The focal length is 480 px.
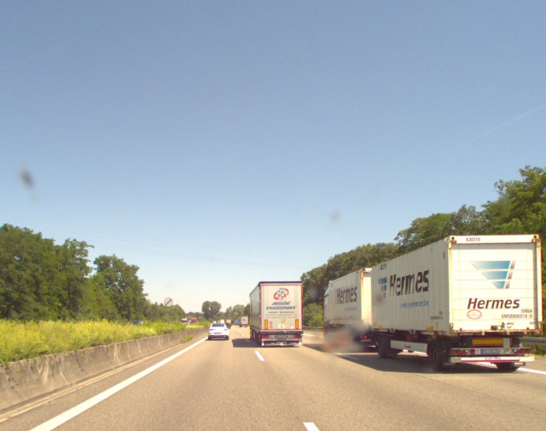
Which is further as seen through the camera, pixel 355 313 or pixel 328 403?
pixel 355 313

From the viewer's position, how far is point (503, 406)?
8.23 metres

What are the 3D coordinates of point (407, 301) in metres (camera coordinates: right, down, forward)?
(4.55, 2.99, 16.83)

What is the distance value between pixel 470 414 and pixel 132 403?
5849 mm

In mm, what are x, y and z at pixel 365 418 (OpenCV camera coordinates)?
(1426, 3075, 7092)

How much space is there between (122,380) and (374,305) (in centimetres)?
1285

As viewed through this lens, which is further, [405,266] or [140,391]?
[405,266]

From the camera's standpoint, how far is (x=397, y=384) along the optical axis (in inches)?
433

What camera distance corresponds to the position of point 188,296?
38850 millimetres

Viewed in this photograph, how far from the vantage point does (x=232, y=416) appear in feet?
23.3

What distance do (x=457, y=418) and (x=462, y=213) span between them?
8229 cm

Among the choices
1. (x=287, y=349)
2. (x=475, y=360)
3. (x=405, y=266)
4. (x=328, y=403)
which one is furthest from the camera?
(x=287, y=349)

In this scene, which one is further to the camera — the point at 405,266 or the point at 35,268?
the point at 35,268

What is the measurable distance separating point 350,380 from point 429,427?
17.8 feet

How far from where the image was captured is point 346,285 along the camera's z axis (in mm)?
25442

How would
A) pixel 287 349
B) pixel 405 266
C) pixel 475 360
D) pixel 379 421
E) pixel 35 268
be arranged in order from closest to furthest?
pixel 379 421, pixel 475 360, pixel 405 266, pixel 287 349, pixel 35 268

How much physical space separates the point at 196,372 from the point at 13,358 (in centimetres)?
657

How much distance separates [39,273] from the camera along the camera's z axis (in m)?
59.7

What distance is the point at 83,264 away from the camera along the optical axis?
76.0 m

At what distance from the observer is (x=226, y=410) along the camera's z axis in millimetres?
7653

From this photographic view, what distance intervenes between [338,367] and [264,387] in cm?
525

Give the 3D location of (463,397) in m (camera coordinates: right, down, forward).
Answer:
(3.67, 3.49, 9.20)

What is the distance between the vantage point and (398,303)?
1766 centimetres
